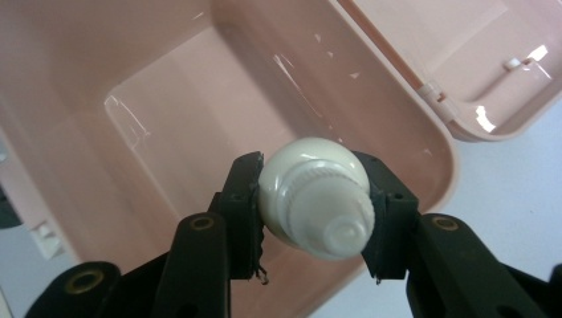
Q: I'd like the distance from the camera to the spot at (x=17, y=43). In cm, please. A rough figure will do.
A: 16 centimeters
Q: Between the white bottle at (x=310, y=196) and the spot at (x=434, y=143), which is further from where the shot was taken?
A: the spot at (x=434, y=143)
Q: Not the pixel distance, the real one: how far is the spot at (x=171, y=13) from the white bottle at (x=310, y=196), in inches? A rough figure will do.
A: 9 inches
